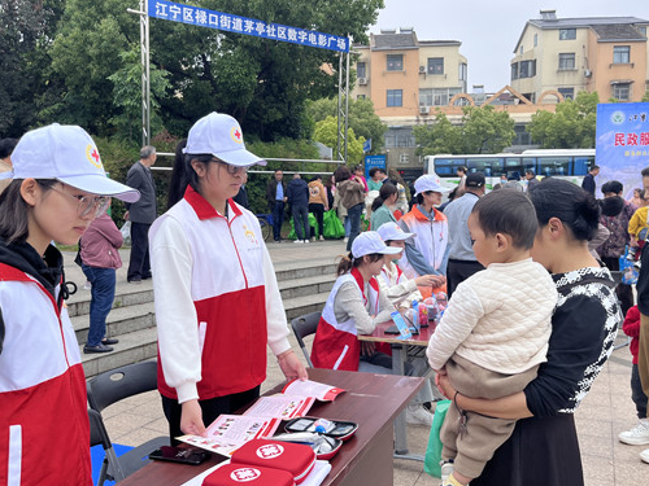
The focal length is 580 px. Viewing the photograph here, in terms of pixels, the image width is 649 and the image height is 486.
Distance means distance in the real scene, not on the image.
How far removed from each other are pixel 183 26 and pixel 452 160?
14.8 meters

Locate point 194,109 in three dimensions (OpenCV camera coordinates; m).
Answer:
(-3.85, -3.94, 16.95)

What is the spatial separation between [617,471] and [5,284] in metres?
3.72

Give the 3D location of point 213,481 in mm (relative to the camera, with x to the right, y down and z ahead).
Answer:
(-263, 565, 1364)

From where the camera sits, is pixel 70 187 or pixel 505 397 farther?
pixel 505 397

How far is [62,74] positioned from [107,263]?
42.8ft

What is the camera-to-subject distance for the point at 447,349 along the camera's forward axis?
190 cm

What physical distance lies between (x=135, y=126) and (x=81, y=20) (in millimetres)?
3360

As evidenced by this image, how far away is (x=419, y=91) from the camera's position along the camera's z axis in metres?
53.0

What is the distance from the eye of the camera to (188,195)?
6.97ft

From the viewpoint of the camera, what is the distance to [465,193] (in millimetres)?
5368

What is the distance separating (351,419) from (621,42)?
53934 mm

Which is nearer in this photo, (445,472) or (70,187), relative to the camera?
(70,187)

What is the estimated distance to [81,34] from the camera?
48.7ft

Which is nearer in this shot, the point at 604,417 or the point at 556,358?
the point at 556,358

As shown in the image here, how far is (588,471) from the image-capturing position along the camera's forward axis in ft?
12.0

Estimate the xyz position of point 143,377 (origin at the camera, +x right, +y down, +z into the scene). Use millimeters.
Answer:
(-816, 608, 2584)

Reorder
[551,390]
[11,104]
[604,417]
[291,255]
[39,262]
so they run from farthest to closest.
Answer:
1. [11,104]
2. [291,255]
3. [604,417]
4. [551,390]
5. [39,262]

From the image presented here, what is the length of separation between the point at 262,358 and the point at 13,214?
113 centimetres

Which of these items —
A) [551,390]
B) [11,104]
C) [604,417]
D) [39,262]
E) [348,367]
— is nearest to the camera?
[39,262]

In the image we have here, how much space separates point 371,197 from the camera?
1157cm

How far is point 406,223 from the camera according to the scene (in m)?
5.61

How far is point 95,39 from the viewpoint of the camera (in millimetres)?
14623
